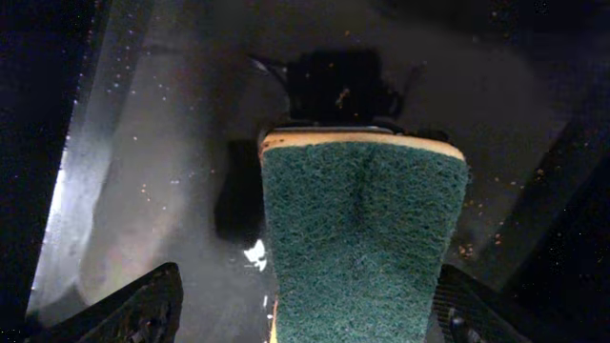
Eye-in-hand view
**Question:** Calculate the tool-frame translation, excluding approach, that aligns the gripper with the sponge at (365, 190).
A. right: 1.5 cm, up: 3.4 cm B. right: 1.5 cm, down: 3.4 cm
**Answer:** A

